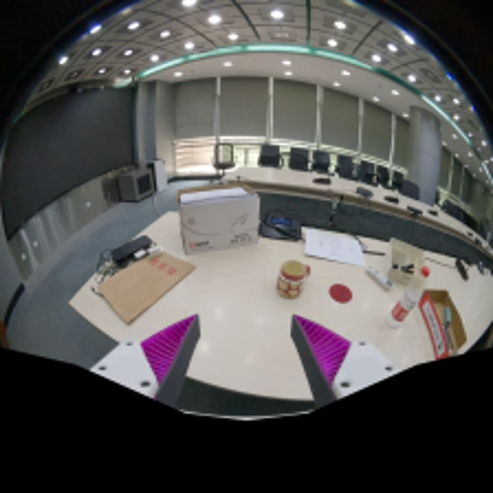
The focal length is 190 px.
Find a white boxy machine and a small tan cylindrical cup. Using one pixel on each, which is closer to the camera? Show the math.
White boxy machine: pixel (218, 216), depth ~ 72.0 cm
Small tan cylindrical cup: pixel (293, 278), depth ~ 54.6 cm
Comparison: 54.6 < 72.0
Closer to the camera: small tan cylindrical cup
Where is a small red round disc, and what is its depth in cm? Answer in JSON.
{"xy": [342, 291], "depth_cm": 61.0}
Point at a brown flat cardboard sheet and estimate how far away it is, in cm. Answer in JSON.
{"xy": [146, 282], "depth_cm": 61.0}
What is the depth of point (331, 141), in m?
4.464
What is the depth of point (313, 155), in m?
4.355
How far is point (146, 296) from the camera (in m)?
0.557
